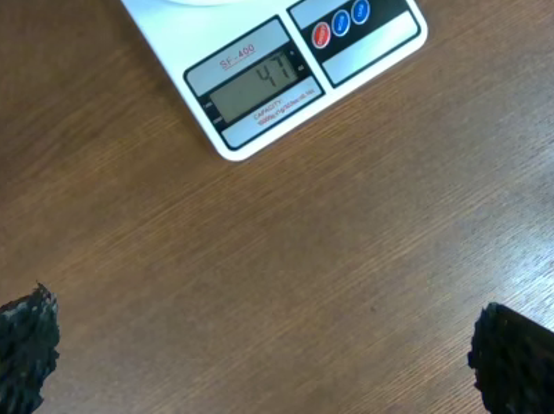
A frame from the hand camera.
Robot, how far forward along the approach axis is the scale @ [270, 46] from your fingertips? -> The scale lies ahead of the gripper tips, along the gripper axis, by 8.0 in.
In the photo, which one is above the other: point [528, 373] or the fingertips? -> In the photo, the fingertips are above point [528, 373].
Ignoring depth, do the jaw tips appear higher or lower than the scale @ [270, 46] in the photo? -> The jaw tips are lower in the photo.
